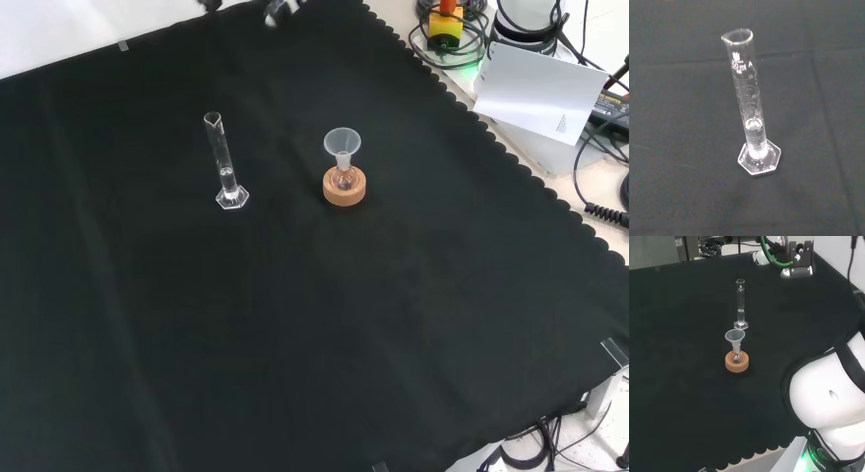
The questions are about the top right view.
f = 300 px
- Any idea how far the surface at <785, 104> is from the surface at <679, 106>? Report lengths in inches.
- 7.1 inches
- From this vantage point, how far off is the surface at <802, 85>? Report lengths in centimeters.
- 52.1 centimeters
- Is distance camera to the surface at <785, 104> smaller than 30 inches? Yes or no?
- yes
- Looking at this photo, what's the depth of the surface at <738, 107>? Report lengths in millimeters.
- 501 millimeters
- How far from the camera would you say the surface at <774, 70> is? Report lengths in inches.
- 22.0 inches
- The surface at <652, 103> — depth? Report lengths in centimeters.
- 53.6 centimeters
